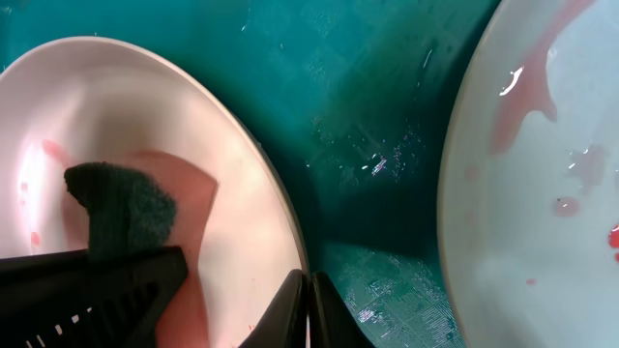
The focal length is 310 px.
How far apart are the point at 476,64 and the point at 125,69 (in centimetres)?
13.1

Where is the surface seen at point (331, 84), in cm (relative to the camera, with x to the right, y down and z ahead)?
(0.8, -3.0, 10.7)

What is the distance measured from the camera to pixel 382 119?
0.101 m

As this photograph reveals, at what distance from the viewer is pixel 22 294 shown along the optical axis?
86mm

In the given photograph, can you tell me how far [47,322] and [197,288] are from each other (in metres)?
0.054

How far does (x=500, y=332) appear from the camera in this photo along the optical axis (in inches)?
3.69

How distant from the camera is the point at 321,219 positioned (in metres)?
0.112

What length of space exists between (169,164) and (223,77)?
0.143 feet

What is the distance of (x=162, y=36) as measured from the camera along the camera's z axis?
12.8cm

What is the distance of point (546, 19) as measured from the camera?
0.259ft

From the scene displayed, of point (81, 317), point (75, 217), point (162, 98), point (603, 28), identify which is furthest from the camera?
point (75, 217)

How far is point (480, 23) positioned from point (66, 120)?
17.8cm

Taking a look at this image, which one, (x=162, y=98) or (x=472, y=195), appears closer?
(x=472, y=195)

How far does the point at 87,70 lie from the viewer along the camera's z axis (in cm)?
13.6

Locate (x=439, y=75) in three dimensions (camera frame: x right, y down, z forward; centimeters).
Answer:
(4.0, -2.9, 9.4)

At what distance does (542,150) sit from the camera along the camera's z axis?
0.084 metres

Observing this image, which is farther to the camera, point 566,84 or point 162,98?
point 162,98
